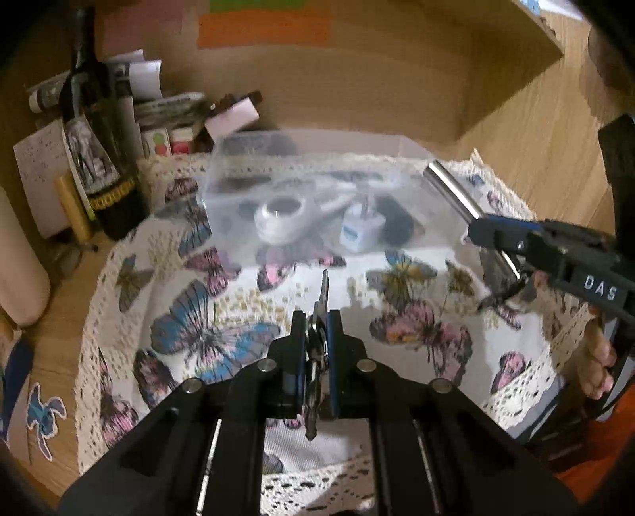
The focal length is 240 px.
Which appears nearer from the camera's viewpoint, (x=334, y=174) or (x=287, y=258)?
(x=287, y=258)

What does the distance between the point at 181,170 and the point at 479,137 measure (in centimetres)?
53.7

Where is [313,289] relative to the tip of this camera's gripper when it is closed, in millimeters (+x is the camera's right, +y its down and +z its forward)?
(-3, -8, 64)

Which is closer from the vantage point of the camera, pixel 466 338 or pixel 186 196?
pixel 466 338

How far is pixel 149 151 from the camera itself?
0.231 metres

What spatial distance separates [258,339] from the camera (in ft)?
0.526

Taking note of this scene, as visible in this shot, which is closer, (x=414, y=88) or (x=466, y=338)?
(x=466, y=338)

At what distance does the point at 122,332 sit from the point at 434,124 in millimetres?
591

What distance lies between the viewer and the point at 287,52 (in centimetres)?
27.8

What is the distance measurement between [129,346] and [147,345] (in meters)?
0.016

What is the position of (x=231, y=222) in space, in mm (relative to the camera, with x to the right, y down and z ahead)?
(-61, -24, 166)

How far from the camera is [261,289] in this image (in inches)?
7.47

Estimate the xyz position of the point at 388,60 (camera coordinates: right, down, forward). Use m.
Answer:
(0.123, -0.343, 0.311)

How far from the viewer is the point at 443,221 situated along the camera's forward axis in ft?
0.722

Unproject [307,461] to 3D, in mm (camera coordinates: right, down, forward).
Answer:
(-6, 117, 103)

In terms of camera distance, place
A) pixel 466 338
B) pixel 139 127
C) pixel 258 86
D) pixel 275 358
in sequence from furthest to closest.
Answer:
pixel 258 86
pixel 139 127
pixel 466 338
pixel 275 358

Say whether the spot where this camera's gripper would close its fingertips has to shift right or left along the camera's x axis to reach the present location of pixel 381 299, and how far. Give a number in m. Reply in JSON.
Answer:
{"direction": "right", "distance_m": 0.053}

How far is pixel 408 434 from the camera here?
0.046 m

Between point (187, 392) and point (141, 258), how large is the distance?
0.197 meters

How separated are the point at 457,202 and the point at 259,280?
0.162 m

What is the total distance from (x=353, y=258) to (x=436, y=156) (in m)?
0.414

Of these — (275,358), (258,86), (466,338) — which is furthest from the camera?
(258,86)

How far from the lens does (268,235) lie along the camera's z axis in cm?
18.4

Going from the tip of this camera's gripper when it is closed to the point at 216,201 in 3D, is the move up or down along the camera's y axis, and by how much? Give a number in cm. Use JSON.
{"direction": "up", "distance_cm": 7.1}

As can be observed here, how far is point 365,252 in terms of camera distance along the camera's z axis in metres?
0.229

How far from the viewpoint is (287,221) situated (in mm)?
178

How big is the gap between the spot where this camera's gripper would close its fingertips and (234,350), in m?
0.067
